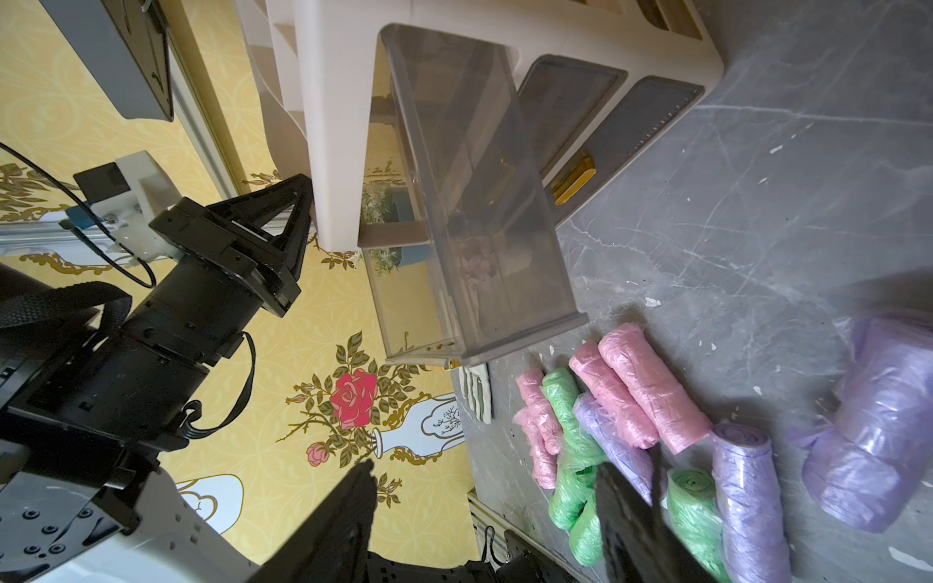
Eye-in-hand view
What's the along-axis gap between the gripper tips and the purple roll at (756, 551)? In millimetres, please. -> In the pointing direction, the distance still to close between the jaws and the purple roll at (756, 551) is 61 mm.
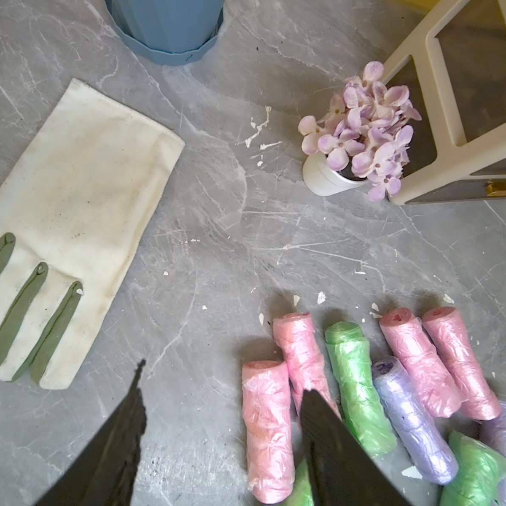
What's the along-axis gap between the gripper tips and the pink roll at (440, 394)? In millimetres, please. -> In the pointing direction, the distance still to close between the jaws and the pink roll at (440, 394) is 125 mm.
